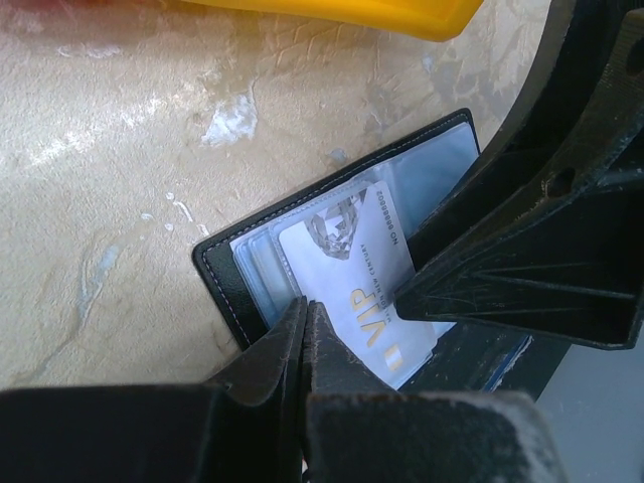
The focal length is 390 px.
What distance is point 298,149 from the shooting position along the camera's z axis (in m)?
0.16

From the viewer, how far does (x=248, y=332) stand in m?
0.14

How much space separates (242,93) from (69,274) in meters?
0.08

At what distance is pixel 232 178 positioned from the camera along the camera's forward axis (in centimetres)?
14.1

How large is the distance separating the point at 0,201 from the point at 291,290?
9.1cm

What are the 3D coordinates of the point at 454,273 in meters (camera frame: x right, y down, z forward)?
(0.045, 0.010, 0.141)

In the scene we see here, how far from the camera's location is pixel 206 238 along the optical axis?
136 millimetres

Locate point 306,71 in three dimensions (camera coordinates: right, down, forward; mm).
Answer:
(-9, -69, 155)

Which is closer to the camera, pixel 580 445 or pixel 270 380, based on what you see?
pixel 270 380

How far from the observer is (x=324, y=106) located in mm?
161

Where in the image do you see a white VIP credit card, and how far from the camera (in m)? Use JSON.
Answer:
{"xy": [347, 262], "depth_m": 0.158}

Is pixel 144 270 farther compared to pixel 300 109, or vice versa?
pixel 300 109

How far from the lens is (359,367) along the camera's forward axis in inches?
3.34

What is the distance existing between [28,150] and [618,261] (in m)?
0.18

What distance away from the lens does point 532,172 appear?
147 mm

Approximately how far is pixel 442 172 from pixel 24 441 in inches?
7.52

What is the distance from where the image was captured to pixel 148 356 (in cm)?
12.8

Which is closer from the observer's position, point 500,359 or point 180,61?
point 180,61
